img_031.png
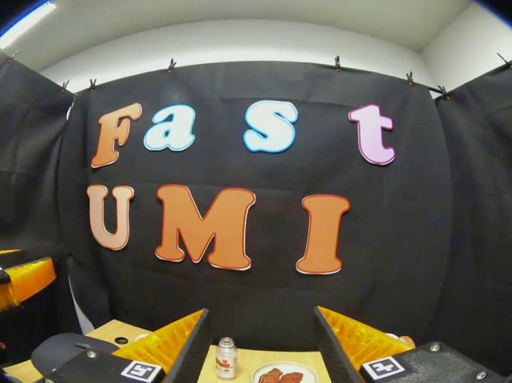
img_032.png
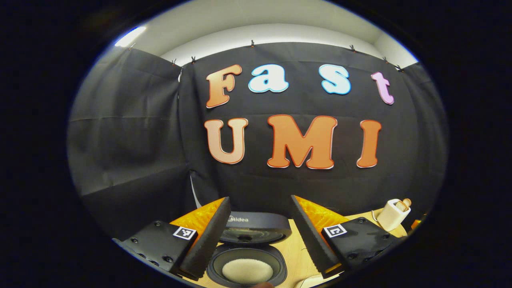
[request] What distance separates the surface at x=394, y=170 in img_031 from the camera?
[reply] Close to 72.0 centimeters.
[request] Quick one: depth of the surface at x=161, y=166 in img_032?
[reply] 66.7 centimeters, roughly.
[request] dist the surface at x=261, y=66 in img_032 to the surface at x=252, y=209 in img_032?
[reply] Around 101.7 centimeters.
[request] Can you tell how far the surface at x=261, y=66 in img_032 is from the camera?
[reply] I'd estimate 61.5 centimeters.
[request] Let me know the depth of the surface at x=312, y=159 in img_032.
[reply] About 58.1 centimeters.
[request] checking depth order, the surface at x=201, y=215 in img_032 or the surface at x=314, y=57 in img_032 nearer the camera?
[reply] Closer: the surface at x=201, y=215 in img_032
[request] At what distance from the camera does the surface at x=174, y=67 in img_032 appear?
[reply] About 73.7 centimeters.
